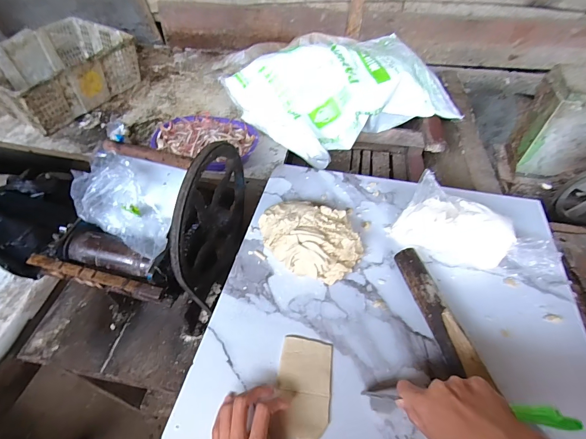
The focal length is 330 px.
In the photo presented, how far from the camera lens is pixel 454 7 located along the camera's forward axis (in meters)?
1.308

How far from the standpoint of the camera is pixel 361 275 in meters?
0.504

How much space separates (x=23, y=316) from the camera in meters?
0.721

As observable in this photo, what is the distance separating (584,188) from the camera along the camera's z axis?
789 millimetres

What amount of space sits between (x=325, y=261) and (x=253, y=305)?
12.1 centimetres

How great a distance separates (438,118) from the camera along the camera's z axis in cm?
103.2

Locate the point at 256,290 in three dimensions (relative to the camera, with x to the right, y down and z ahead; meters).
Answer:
(-0.055, 0.106, 0.487)

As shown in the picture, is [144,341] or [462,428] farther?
[144,341]

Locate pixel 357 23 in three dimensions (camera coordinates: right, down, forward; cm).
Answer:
(26.5, -81.2, 136.5)

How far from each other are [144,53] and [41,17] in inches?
22.29

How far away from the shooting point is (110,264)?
51.3 cm

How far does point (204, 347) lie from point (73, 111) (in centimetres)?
105.6

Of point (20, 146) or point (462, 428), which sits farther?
point (20, 146)

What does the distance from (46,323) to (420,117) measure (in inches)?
44.13

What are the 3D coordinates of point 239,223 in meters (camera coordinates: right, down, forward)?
(-0.115, 0.008, 0.698)

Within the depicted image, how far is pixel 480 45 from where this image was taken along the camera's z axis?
1.383 metres

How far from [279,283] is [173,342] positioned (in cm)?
31.5

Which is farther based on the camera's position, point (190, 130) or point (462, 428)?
point (190, 130)

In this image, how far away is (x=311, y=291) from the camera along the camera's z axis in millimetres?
487

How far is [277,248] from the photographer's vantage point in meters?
0.500

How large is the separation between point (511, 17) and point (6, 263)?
1.851 m

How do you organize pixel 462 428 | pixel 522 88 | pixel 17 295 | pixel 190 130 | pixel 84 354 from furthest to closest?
1. pixel 522 88
2. pixel 190 130
3. pixel 17 295
4. pixel 84 354
5. pixel 462 428

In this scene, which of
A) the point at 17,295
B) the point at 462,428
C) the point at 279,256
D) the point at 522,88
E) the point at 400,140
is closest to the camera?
the point at 462,428
